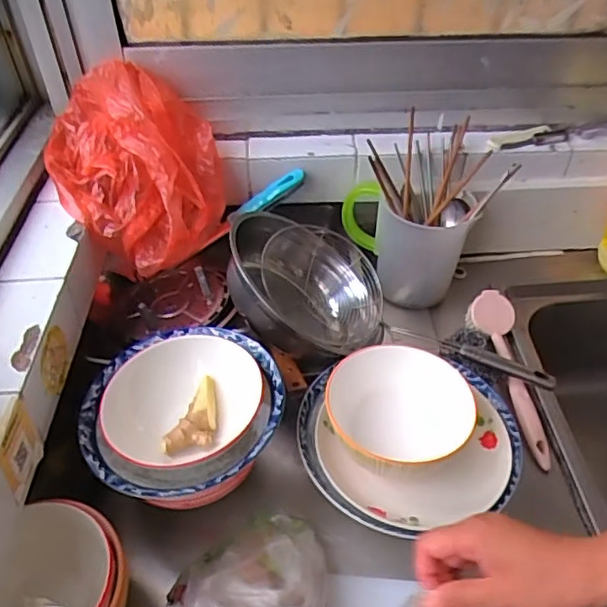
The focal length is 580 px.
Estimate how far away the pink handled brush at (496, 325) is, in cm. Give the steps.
Edges: (470, 303), (551, 467)
Actual size parallel to the image plane ≈ 23.2 cm
Apparent size = √((551 - 470)² + (467 - 303)²) = 183 px
Distance from the camera = focal length · actual size / apparent size = 580 · 23.2 / 183 = 73.5 cm
